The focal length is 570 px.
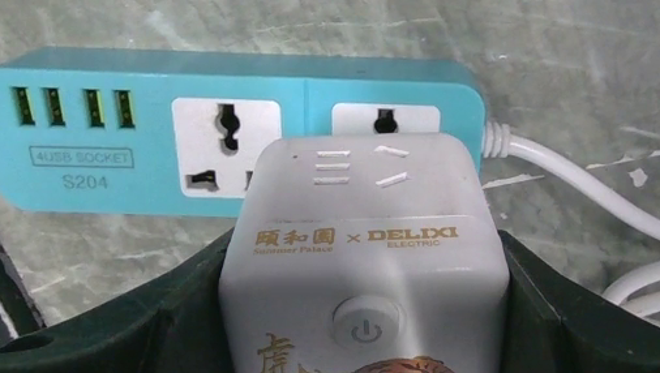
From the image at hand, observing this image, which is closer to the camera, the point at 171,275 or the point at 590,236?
the point at 171,275

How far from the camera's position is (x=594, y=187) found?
7.58 inches

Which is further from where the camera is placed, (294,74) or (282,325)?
(294,74)

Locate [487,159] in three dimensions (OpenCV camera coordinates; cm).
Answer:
(6.0, -1.0, 21.0)

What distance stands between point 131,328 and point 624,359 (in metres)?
0.065

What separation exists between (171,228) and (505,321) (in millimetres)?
159

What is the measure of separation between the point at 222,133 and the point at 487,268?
10.7 centimetres

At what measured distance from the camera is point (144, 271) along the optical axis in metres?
0.245

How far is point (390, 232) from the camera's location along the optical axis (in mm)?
110

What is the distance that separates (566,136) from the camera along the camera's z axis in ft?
0.668

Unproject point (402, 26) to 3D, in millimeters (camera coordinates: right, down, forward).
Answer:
(25, -55, 193)

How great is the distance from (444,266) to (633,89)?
13.7 cm

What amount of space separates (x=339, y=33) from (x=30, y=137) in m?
0.105

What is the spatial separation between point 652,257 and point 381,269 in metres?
0.171

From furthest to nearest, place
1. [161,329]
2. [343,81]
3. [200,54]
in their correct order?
[200,54] > [343,81] > [161,329]

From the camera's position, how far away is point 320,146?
5.68 inches

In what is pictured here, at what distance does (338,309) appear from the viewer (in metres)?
0.107

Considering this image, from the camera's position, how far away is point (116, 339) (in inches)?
3.10

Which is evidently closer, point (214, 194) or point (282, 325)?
point (282, 325)

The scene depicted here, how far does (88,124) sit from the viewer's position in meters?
0.187

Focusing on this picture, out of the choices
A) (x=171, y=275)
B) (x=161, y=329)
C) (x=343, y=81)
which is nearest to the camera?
(x=161, y=329)

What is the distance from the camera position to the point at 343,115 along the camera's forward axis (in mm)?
177

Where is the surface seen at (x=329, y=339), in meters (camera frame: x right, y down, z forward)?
(0.000, 0.029, 0.110)
